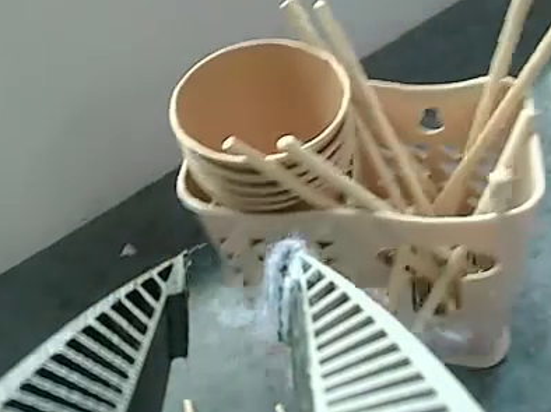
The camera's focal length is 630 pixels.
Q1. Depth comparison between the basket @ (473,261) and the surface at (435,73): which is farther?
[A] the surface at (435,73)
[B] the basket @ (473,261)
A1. A

